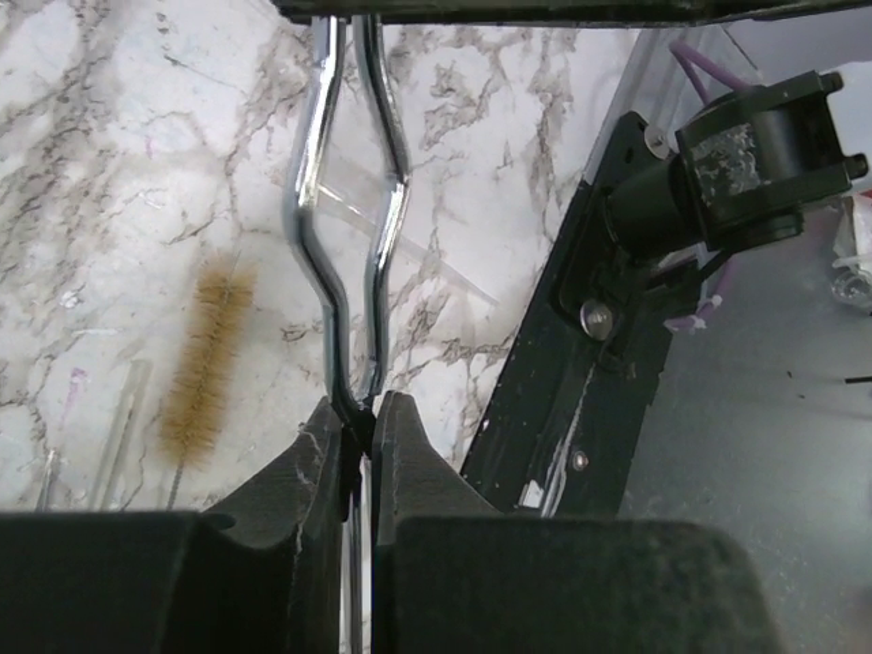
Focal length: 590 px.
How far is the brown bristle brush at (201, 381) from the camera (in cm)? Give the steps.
True size ~ 2.6 cm
Edge pixels: (173, 374), (228, 389)
Size in the image = sqrt((228 - 173)**2 + (389 - 374)**2) = 57 px
Depth = focal length * true size / size in the image = 590 * 2.6 / 57 = 26.9 cm
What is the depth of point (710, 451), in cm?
44.9
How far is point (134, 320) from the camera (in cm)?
26.4
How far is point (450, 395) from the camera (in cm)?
34.3
